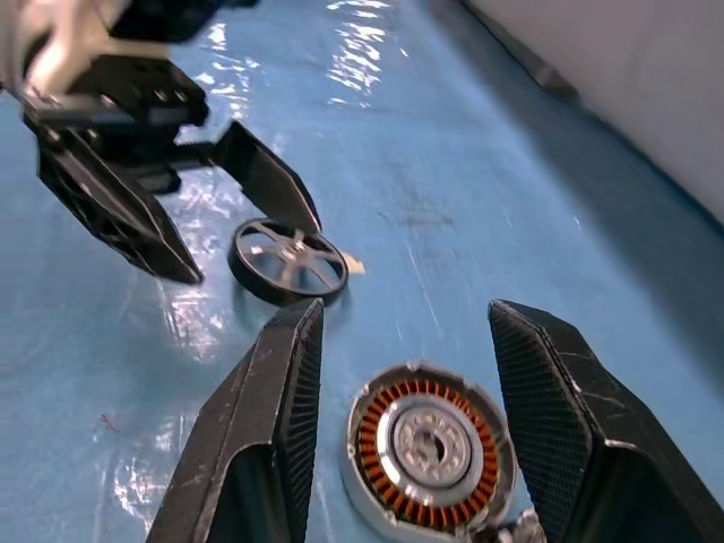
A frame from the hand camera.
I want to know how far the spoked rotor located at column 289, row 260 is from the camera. ~29.8cm
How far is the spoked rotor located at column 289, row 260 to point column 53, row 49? ~16.7cm
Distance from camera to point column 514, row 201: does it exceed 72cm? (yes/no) no
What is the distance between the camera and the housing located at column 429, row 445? ~23.0cm
